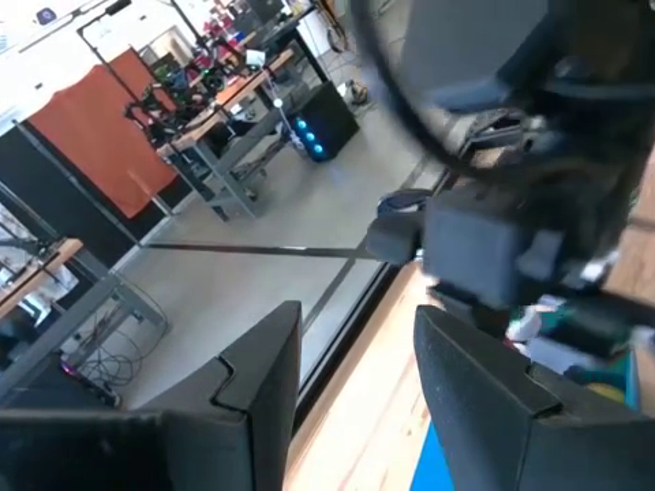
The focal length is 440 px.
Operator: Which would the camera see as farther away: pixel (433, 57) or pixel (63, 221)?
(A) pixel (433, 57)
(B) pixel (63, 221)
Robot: B
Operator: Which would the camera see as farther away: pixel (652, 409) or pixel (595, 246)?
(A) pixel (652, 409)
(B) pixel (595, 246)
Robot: A
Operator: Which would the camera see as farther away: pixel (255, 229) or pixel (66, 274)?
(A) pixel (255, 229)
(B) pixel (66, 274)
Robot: A
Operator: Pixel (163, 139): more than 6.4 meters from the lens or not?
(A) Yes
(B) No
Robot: B
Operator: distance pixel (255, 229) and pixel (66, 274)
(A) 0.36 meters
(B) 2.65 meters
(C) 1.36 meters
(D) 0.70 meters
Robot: C
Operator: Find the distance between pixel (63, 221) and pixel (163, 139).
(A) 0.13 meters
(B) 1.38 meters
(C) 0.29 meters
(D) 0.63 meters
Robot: B
